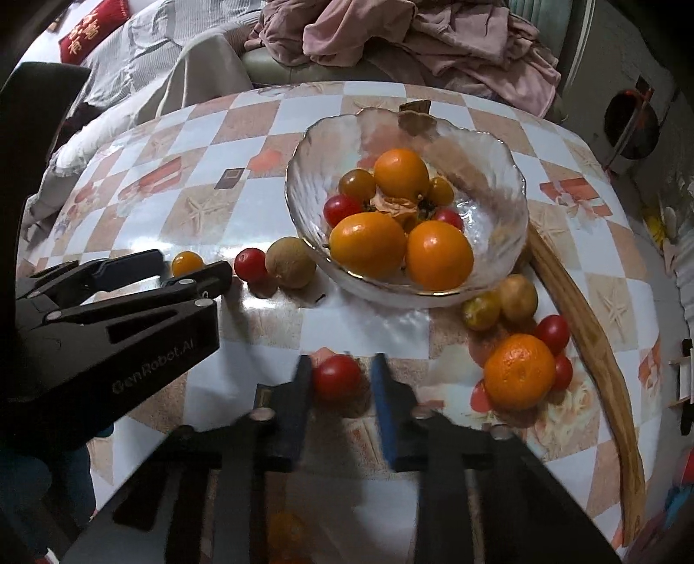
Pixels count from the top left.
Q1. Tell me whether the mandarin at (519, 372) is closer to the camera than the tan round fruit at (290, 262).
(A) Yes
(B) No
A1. A

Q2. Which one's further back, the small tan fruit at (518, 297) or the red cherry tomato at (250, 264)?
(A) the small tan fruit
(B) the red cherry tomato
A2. B

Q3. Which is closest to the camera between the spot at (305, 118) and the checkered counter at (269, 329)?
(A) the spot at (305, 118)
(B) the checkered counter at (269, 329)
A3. B

